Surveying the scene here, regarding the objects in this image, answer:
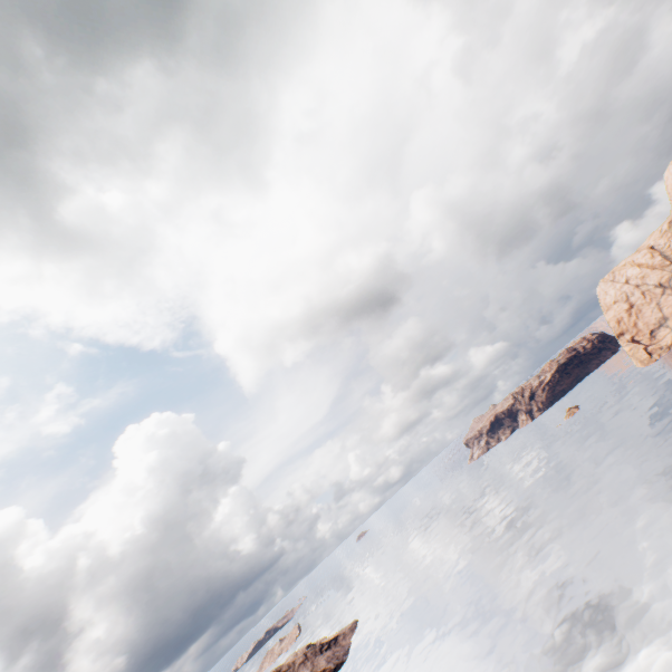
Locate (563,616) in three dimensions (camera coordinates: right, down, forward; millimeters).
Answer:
(30102, 37129, 46052)

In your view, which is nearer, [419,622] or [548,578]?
[548,578]

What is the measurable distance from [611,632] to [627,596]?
4.95 m

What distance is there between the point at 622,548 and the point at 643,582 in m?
8.42

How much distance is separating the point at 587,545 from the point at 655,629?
71.6ft

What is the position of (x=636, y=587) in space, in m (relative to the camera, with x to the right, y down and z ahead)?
(35.47, 29.66, 40.98)

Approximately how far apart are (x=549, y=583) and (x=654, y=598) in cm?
1904

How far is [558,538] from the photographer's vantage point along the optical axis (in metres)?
63.3

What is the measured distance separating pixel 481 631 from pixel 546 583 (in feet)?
44.1

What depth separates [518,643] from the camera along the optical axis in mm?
48186

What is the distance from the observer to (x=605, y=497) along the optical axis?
63093mm

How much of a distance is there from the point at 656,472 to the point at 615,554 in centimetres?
1823

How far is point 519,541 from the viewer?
7392 centimetres

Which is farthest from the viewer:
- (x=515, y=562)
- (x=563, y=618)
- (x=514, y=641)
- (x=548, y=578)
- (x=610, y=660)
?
(x=515, y=562)

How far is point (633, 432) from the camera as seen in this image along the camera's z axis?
76.9 metres

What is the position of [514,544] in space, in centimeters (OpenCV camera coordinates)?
(3822, 4459, 7497)

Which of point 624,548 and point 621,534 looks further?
point 621,534

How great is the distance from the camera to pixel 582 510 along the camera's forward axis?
65.4m

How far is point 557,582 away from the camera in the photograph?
53.0m

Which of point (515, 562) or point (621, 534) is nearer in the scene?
point (621, 534)

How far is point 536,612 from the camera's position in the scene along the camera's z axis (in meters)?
50.9

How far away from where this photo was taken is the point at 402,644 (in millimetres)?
74936

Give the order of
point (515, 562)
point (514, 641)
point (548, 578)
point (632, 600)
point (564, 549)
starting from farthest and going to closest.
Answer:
point (515, 562), point (564, 549), point (548, 578), point (514, 641), point (632, 600)
